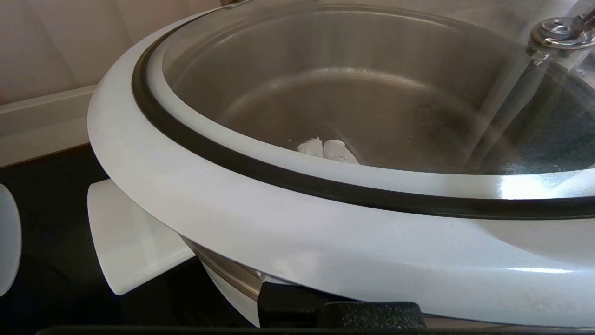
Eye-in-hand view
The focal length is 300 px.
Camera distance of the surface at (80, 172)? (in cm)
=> about 32.1 cm
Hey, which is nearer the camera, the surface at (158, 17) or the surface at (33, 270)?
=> the surface at (33, 270)
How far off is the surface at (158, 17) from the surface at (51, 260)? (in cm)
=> about 30.0 cm
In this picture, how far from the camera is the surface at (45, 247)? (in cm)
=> about 26.3 cm
